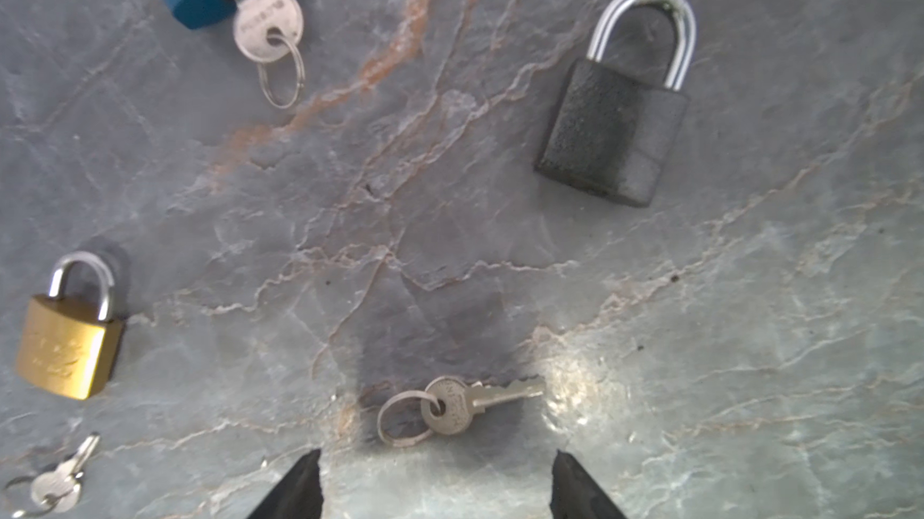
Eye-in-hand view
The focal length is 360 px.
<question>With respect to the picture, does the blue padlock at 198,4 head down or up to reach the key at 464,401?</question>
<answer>down</answer>
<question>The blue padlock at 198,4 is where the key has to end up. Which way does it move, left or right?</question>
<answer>left</answer>
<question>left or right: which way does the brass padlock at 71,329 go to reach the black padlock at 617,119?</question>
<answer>right</answer>
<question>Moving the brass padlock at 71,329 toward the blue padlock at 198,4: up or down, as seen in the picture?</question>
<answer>up</answer>
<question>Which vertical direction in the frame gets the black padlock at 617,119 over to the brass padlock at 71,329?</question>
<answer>down</answer>
